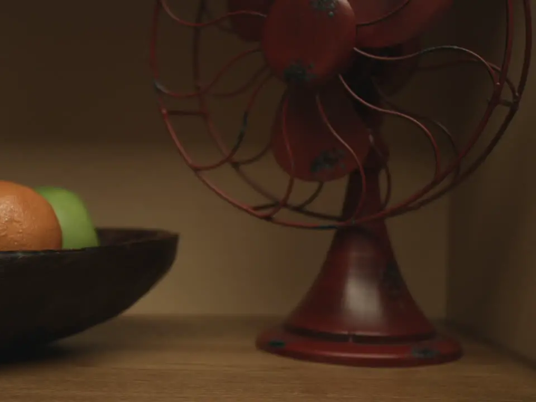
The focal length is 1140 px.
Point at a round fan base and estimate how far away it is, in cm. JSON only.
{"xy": [359, 350], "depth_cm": 80.6}
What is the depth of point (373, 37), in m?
0.776
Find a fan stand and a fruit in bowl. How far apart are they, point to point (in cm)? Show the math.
Fan stand: at (361, 299), depth ≈ 82.7 cm
Fruit in bowl: at (4, 219), depth ≈ 80.6 cm
Offset across the image ≈ 26.2 cm
Depth offset = 82.7 − 80.6 = 2.1 cm
Total distance = √(offset across the image² + depth offset²) = √(26.2² + 2.1²) = 26.3 cm
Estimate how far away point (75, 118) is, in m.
1.078
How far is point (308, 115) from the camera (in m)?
0.826
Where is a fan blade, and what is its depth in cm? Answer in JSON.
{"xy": [318, 134], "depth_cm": 82.3}
